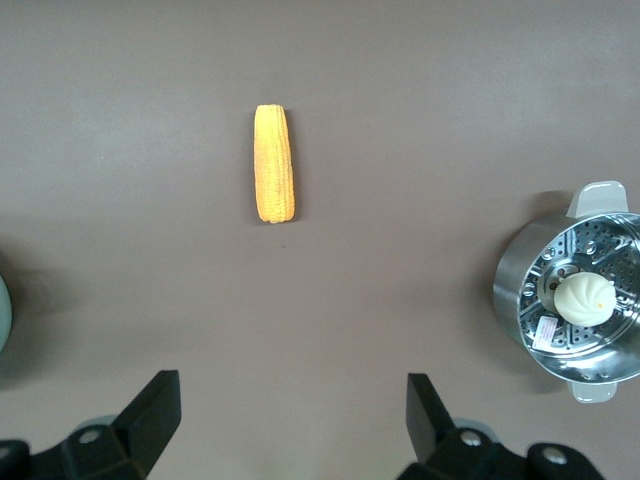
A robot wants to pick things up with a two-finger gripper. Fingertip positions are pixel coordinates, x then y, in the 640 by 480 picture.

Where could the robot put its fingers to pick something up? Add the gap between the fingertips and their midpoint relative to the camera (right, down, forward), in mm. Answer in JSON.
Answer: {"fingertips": [[564, 323], [598, 271]], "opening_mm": 90, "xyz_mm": [386, 84, 571]}

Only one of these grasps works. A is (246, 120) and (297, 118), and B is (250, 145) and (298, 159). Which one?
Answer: B

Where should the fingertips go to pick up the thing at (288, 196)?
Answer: [[249, 165], [299, 164]]

